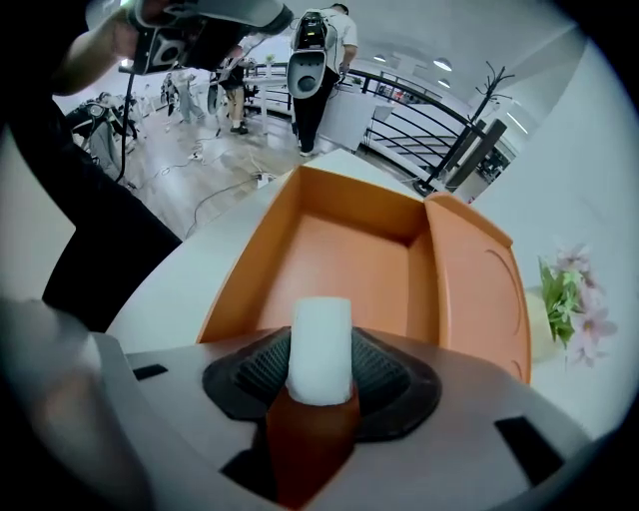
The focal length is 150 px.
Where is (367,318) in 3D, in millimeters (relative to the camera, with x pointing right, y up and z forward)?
(41, -59, 125)

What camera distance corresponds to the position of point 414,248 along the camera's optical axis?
0.147 metres

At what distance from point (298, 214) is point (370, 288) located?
111 mm

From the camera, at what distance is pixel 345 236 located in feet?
0.531

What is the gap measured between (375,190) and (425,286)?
0.317 ft

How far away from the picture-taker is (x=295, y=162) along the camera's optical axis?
4.783 feet

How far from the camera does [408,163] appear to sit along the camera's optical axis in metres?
1.876

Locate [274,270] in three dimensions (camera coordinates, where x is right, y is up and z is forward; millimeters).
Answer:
(-44, -17, 133)

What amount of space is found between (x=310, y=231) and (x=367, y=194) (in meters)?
0.070

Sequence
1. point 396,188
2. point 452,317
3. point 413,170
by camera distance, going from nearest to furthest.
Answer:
point 452,317 → point 396,188 → point 413,170

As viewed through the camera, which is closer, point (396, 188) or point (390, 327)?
point (390, 327)

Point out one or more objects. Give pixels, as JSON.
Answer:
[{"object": "small white block", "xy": [320, 343]}]

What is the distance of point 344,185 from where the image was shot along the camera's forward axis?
13.7 centimetres

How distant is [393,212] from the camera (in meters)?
0.142

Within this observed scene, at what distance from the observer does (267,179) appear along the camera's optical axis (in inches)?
47.78

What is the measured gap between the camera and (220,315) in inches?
3.05

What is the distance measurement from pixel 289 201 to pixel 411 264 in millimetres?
141

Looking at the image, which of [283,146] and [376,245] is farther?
[283,146]
